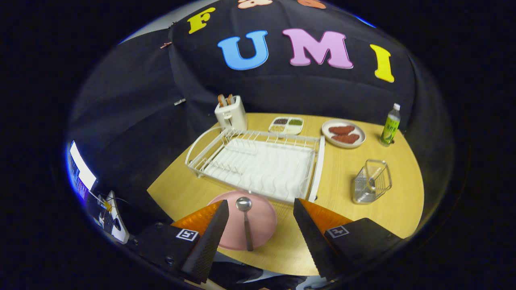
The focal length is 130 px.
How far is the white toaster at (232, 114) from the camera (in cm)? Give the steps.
Physical size ≈ 12.6 cm
Edges: (217, 119), (245, 111)
Size in pixels = √((245 - 217)² + (119 - 111)²) = 29 px
Distance = focal length × physical size / size in pixels = 130 × 12.6 / 29 = 56.5 cm
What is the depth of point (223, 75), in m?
0.683
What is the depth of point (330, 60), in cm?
43.2
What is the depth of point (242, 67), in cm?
61.3
